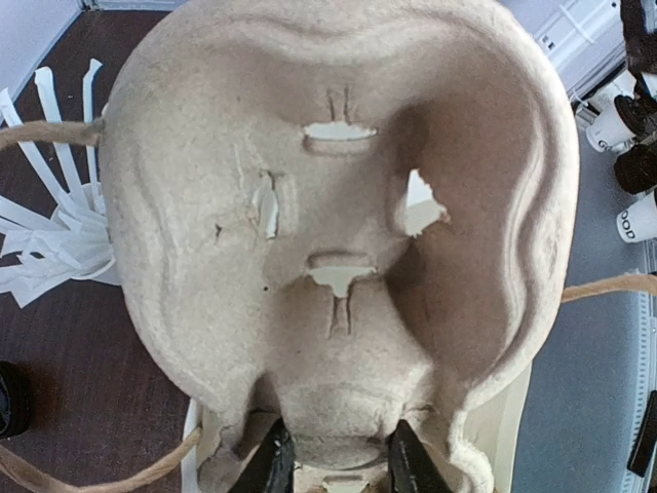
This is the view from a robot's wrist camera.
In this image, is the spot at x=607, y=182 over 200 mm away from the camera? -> Yes
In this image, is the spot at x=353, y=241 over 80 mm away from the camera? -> Yes
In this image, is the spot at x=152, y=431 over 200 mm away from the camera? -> Yes
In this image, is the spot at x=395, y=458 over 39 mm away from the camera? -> Yes
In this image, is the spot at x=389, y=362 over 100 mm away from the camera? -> No
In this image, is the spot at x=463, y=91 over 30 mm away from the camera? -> Yes
